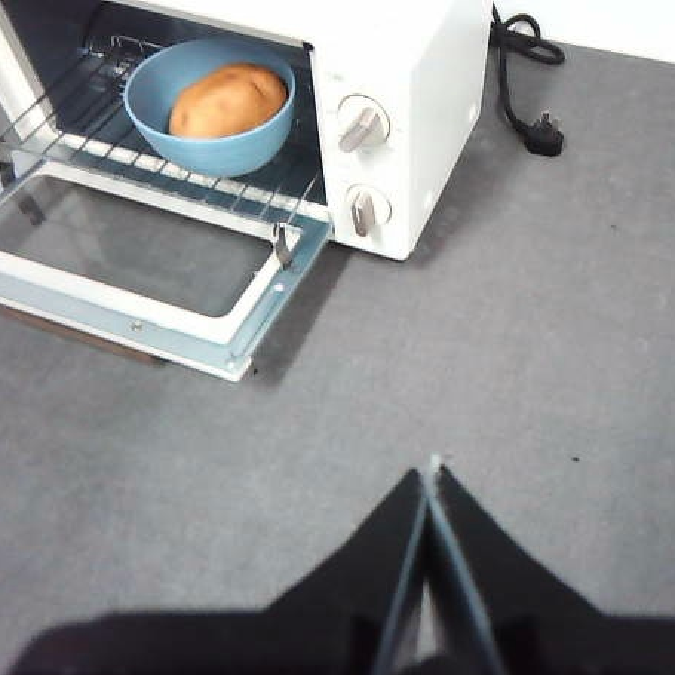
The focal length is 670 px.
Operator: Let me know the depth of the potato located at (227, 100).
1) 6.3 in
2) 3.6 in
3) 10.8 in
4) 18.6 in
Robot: 4
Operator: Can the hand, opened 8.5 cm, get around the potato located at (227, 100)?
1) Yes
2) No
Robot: 1
